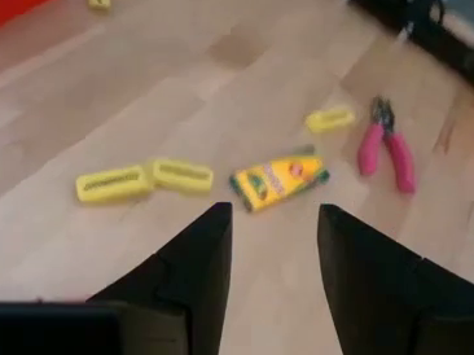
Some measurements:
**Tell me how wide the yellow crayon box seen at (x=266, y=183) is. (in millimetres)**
approximately 37 millimetres

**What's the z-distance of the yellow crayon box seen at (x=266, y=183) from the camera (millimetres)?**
approximately 389 millimetres

